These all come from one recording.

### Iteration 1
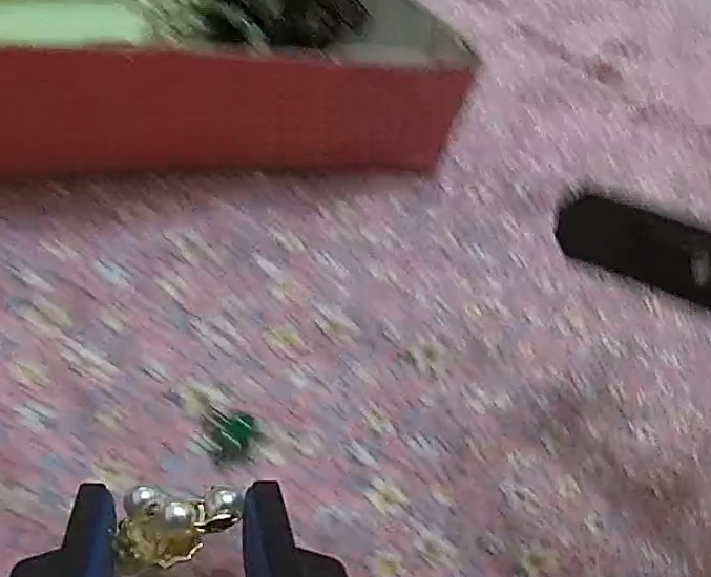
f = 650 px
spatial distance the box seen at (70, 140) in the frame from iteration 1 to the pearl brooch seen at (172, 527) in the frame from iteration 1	12 centimetres

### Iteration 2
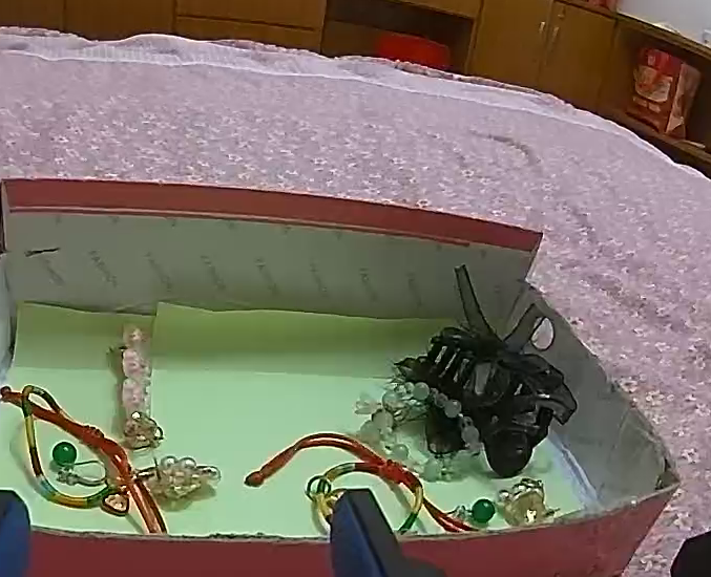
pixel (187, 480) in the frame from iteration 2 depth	23 centimetres
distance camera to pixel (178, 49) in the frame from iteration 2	107 centimetres
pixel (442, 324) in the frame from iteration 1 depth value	20 centimetres
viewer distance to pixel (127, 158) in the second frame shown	46 centimetres
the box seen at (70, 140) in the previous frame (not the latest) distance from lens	17 centimetres
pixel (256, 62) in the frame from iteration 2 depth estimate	106 centimetres
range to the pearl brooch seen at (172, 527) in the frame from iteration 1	11 centimetres
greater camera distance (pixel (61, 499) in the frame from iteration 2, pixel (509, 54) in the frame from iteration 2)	Pixel (509, 54) in the frame from iteration 2
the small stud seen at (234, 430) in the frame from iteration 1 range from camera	15 centimetres
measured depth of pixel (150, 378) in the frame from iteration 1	15 centimetres
